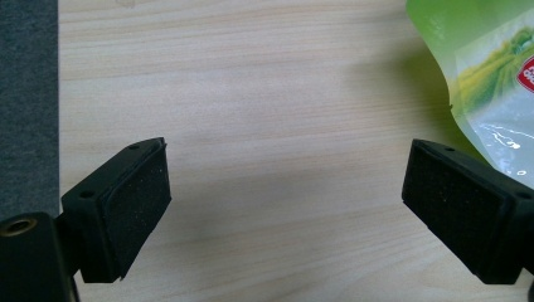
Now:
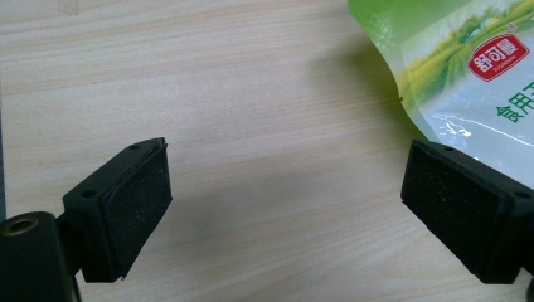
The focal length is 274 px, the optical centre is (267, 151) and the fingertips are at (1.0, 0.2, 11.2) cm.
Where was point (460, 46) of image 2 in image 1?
[512, 57]
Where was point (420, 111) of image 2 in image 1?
[467, 120]
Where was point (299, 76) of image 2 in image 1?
[343, 78]
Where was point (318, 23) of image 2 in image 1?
[363, 27]
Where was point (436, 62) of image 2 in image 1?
[487, 71]
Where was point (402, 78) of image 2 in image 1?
[454, 86]
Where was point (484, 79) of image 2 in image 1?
[533, 92]
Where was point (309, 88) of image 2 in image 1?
[353, 91]
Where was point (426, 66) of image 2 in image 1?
[477, 75]
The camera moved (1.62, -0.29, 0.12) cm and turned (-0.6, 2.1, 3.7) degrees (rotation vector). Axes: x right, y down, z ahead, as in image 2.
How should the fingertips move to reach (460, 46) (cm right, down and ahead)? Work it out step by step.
Same point in image 1: (512, 57)
Lens distortion: small
Without the rotation = (512, 57) rotated by (0.6, -2.1, -3.7) degrees = (489, 42)
Disparity in x = 489 - 460 = 29 px
Pixels from centre = 489 - 267 = 222 px
Depth = (focal length * move right - pixels from centre * move ahead) / disparity = (274 * 1.62 - 222 * 0.12) / 29 = (443.88 - 26.64) / 29 = 417.24 / 29 = 14.4 cm
Right of the camera ~ 10.3 cm
Down from the camera ~ -5.6 cm
Offset = (right, down, depth) - fingertips = (10.3, -5.6, 14.4) - (1.0, 0.2, 11.2) = (9.3, -5.8, 3.2) cm
Is that point where the fingertips would close? no
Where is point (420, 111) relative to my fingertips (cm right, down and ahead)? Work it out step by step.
Same point in image 1: (467, 120)
Lens distortion: small
Without the rotation = (467, 120) rotated by (0.6, -2.1, -3.7) degrees = (450, 106)
Disparity in x = 450 - 420 = 30 px
Pixels from centre = 450 - 267 = 183 px
Depth = (focal length * move right - pixels from centre * move ahead) / disparity = (274 * 1.62 - 183 * 0.12) / 30 = (443.88 - 21.96) / 30 = 421.92 / 30 = 14.1 cm
Right of the camera = (x - centre x) * depth / focal length = (420 - 267) * 14.1 / 274 = 7.9 cm
Down from the camera = (y - centre y) * depth / focal length = (111 - 151) * 14.1 / 274 = -2.1 cm
Offset = (right, down, depth) - fingertips = (7.9, -2.1, 14.1) - (1.0, 0.2, 11.2) = (6.9, -2.3, 2.9) cm
Is that point where the fingertips would close? no
